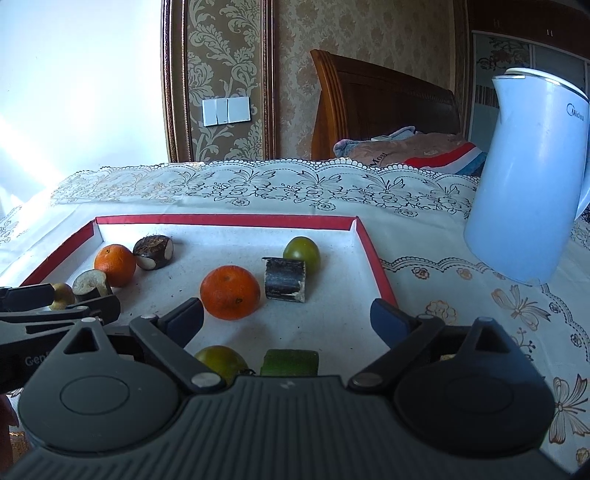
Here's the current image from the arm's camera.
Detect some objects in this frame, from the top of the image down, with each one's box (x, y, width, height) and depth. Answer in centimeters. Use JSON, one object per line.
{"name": "wooden bed headboard", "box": [310, 49, 151, 111], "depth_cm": 111.7}
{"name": "white light switch", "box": [228, 96, 23, 27], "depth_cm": 86.0}
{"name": "white light switch", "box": [215, 98, 13, 26], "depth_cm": 82.5}
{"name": "white light switch", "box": [202, 99, 15, 27], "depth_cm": 81.1}
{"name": "brown blanket", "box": [350, 133, 117, 34], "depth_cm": 97.5}
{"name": "white tray with red rim", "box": [22, 214, 374, 167], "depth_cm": 19.9}
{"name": "green tomato", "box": [283, 236, 38, 39], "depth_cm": 23.0}
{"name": "eggplant slice", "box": [263, 257, 43, 46], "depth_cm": 19.8}
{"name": "eggplant slice", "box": [72, 270, 41, 32], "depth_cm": 18.0}
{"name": "green tomato", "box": [195, 345, 54, 41], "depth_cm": 13.4}
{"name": "green cucumber piece", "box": [260, 349, 59, 28], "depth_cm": 13.4}

